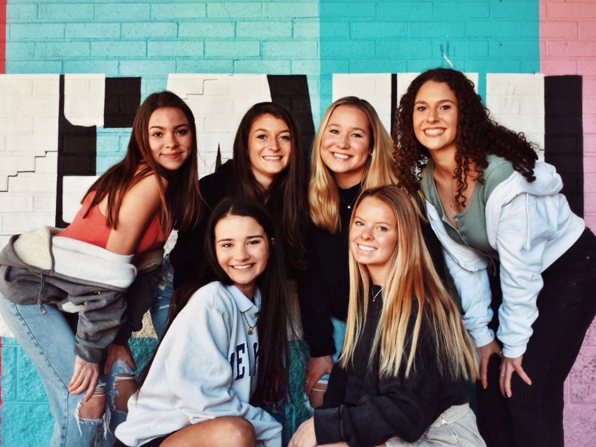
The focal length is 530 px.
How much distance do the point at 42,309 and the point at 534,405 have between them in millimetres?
2227

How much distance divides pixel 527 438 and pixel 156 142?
6.99 feet

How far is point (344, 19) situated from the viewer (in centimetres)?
325

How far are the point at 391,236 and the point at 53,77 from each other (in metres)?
2.41

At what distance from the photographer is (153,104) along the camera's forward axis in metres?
2.53

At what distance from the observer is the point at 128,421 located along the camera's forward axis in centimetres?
214

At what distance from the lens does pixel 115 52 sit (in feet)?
10.8

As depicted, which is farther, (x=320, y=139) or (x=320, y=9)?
(x=320, y=9)

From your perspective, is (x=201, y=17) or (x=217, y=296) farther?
(x=201, y=17)

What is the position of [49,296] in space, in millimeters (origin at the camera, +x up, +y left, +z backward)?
(-333, 1129, -2413)

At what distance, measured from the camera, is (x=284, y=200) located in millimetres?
2680

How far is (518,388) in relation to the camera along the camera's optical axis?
2.28m

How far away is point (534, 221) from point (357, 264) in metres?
0.74

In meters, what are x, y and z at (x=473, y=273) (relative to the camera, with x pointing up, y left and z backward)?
(-0.23, -0.81, -2.43)

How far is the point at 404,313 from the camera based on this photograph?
81.3 inches

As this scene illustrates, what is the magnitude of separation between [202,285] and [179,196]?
50 centimetres

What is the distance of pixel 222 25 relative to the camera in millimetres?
3263

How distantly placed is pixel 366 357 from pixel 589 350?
1.87 metres

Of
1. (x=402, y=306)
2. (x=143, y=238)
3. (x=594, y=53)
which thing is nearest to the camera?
(x=402, y=306)

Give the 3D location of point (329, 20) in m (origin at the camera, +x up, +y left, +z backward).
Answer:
(1.25, -0.19, -3.25)

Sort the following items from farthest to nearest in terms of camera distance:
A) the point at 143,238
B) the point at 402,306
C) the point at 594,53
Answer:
the point at 594,53 → the point at 143,238 → the point at 402,306

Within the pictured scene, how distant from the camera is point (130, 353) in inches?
109
